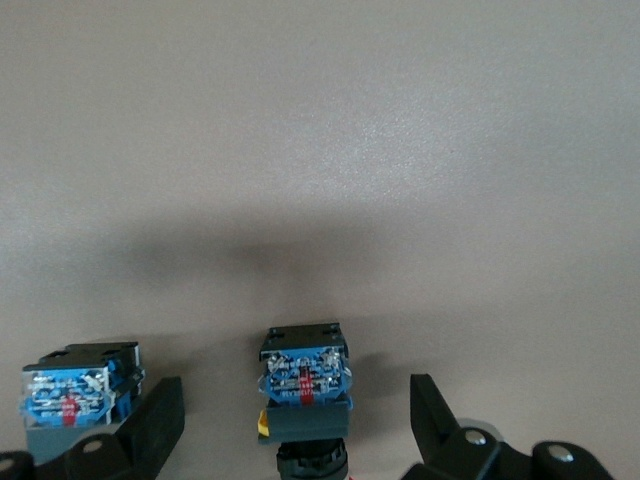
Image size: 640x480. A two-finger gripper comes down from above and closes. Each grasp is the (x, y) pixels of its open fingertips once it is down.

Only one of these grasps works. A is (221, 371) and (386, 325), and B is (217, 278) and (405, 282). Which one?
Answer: A

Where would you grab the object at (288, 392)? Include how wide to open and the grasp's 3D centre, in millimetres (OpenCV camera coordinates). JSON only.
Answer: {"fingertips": [[239, 376], [372, 370]], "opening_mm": 60, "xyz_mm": [-7, 59, 174]}

